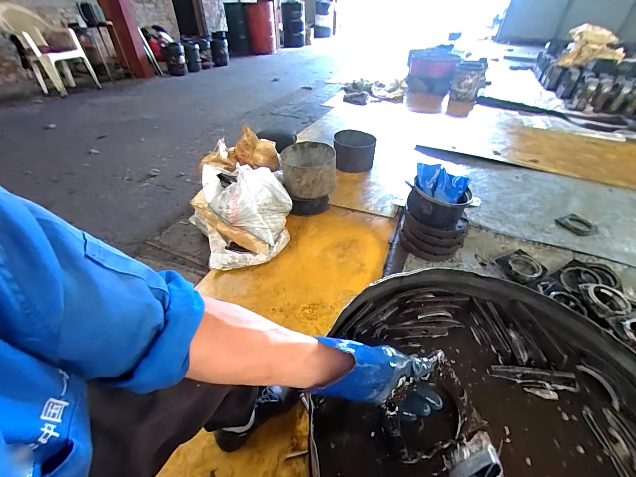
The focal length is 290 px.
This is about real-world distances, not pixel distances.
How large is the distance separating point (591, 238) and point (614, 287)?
1.329ft

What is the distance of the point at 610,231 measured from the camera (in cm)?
138.3

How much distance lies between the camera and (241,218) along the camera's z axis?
1240 millimetres

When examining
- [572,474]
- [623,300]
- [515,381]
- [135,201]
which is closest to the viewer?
[572,474]

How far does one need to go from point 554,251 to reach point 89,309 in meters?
1.529

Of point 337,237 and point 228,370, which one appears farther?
point 337,237

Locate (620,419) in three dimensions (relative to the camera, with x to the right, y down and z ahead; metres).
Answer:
(0.512, 0.307, 0.483)

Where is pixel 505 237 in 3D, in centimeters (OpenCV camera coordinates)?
(83.4, -0.6, 126.5)

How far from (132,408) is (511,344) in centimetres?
63.7

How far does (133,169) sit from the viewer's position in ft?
5.795

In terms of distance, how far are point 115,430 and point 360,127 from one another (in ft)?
8.001

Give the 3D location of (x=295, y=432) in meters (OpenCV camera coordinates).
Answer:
(-0.061, 0.522, 0.771)

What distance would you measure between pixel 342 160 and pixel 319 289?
972 millimetres

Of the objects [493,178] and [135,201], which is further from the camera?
[493,178]

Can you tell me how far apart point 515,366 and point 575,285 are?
2.642ft

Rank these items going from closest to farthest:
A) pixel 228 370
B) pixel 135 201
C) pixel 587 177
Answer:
pixel 228 370, pixel 135 201, pixel 587 177

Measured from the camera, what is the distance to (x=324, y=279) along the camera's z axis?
1193 millimetres

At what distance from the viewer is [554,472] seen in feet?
1.388

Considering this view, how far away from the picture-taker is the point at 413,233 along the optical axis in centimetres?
119.5

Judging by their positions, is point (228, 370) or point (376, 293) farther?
point (376, 293)

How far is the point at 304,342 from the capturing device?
15.99 inches

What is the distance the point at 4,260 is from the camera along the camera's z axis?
19.8 cm

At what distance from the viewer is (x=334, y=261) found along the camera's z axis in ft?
4.154
